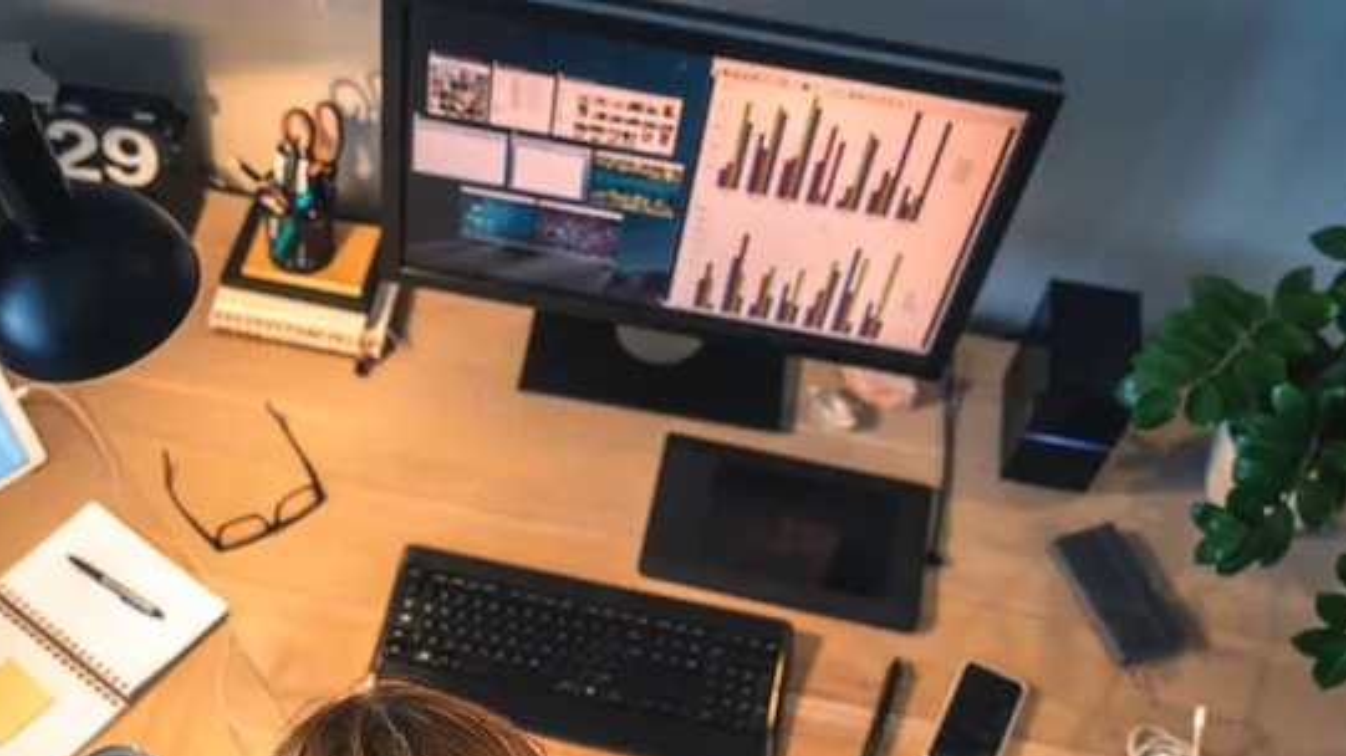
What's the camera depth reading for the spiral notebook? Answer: approx. 7.6 ft
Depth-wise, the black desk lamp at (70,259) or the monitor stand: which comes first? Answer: the black desk lamp
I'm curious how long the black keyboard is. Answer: approx. 1.3 ft
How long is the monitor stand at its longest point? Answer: approx. 1.0 ft
